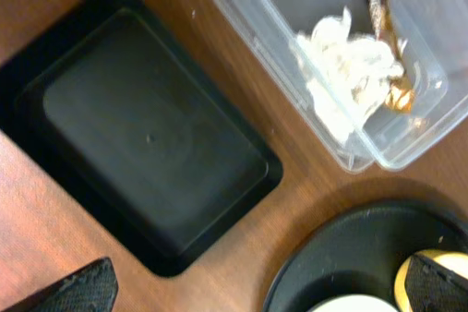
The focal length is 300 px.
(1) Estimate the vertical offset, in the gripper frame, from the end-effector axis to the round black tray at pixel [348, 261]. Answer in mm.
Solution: down: 218
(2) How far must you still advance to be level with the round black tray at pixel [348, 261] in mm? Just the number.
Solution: 234
